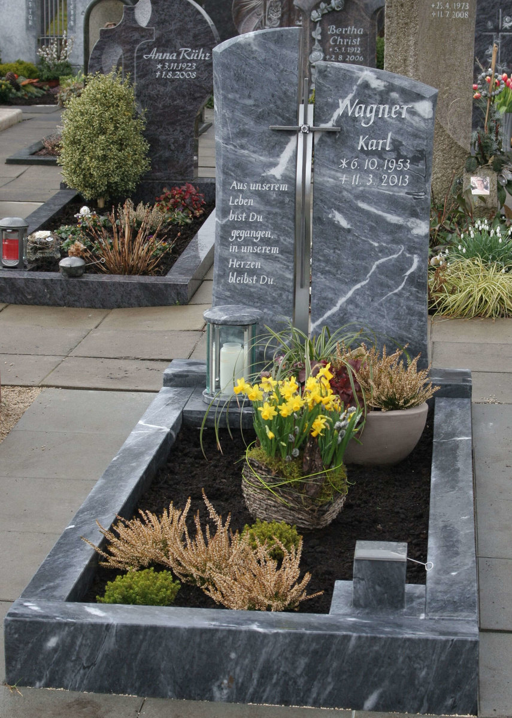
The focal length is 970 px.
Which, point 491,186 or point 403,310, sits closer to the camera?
point 403,310

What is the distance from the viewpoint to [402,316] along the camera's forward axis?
5.74m

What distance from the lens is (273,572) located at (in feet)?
12.4

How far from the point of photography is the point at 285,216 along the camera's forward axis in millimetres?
5785

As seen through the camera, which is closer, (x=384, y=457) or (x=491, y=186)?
(x=384, y=457)

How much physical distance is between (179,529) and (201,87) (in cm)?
802

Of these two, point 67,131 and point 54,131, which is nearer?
point 67,131

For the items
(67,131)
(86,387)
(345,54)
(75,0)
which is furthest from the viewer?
(75,0)

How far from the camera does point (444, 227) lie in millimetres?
9266

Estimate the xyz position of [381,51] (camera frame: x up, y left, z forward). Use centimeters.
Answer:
(696, -285, 2191)

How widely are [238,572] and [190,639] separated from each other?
372 mm

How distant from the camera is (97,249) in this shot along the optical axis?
933 centimetres

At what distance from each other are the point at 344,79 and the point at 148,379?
8.21 feet

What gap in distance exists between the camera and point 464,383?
19.0ft

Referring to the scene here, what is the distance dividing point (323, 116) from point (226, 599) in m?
2.92

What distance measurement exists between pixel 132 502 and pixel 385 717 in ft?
5.43

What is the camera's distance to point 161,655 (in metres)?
3.54

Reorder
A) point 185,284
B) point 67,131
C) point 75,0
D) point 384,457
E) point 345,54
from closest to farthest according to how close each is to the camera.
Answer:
point 384,457 → point 185,284 → point 67,131 → point 345,54 → point 75,0

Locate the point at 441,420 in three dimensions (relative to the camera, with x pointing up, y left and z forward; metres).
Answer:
(-0.35, -1.05, 5.47)

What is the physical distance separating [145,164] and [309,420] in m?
7.36

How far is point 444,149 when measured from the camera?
33.0 feet

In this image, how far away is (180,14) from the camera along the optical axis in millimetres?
10828

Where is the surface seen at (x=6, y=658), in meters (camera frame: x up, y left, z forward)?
(-1.12, 0.93, 3.60)
